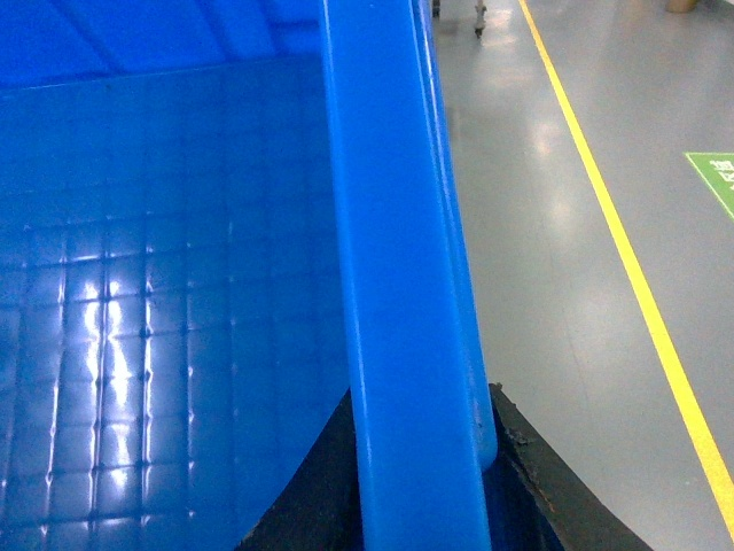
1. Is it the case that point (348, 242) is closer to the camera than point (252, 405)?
yes
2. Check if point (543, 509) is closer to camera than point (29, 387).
yes
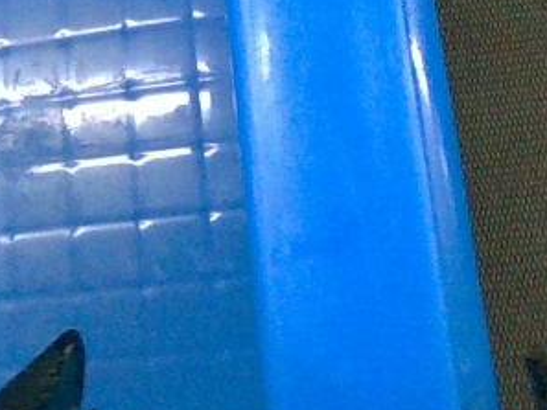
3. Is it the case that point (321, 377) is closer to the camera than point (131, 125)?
yes
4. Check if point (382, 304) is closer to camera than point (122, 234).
yes
